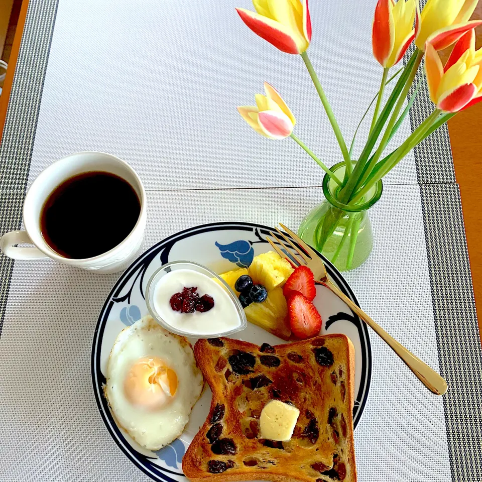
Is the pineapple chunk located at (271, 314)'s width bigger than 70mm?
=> no
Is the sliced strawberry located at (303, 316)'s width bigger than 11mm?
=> yes
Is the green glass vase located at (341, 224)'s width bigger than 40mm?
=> yes
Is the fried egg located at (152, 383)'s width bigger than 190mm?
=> no
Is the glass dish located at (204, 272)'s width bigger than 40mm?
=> yes
